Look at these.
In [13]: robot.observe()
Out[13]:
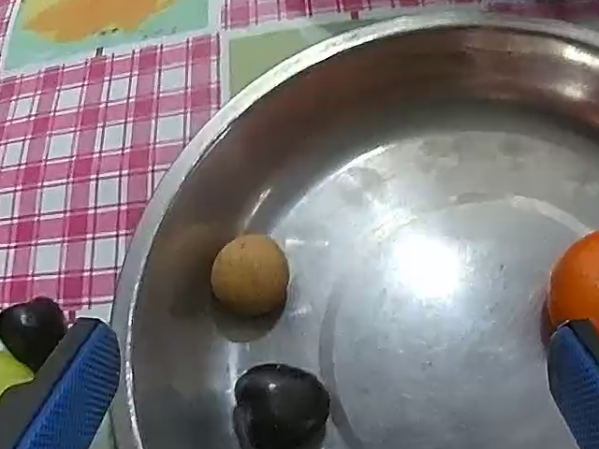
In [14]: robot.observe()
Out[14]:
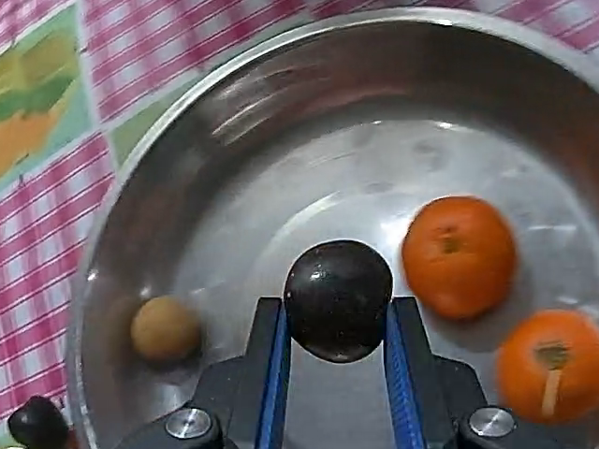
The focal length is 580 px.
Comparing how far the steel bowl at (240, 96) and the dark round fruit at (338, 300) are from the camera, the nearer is the dark round fruit.
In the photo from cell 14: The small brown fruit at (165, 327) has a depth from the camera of 20.3 cm.
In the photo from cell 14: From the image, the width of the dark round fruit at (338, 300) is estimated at 2.2 cm.
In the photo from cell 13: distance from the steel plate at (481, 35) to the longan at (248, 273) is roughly 12.1 cm
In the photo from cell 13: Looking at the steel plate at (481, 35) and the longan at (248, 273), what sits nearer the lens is the longan.
